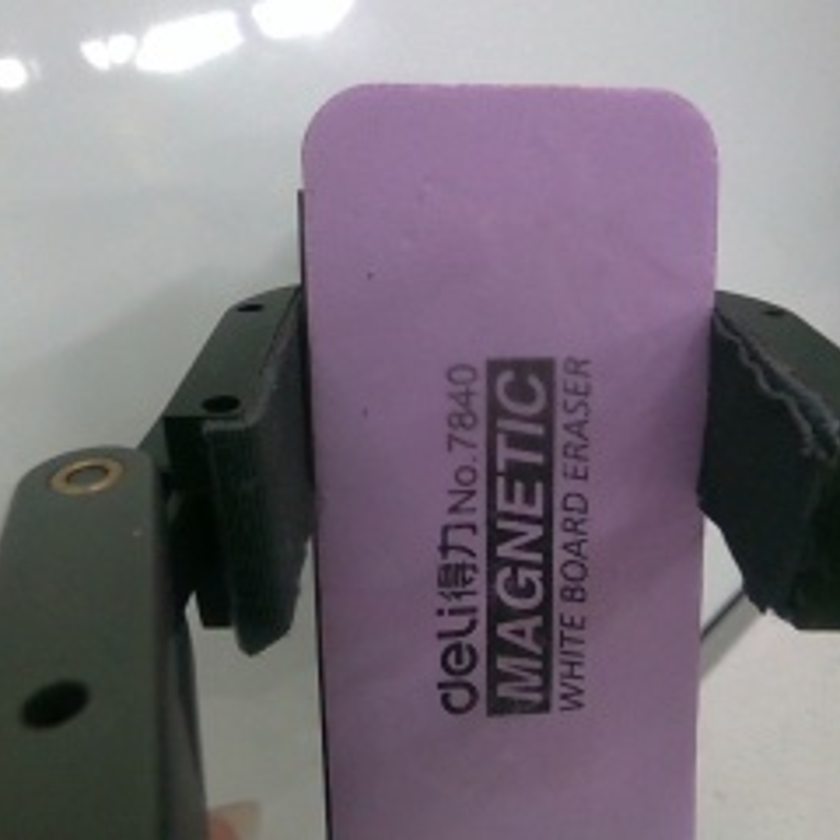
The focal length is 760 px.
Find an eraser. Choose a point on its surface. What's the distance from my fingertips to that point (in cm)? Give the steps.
Where the fingertips would meet: at (488, 387), depth ≈ 10.8 cm
Eraser: at (512, 201), depth ≈ 9.4 cm
Ahead = object depth - fingertip depth = 9.4 - 10.8 = -1.4 cm
Right of the fingertips ≈ 0.2 cm
Down from the fingertips ≈ -2.2 cm
Straight-line distance = √(ahead² + right² + down²) = √((-1.4)² + 0.2² + (-2.2)²) = 2.6 cm
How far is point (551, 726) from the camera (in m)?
0.10
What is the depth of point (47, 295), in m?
0.12
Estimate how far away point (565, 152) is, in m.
0.09
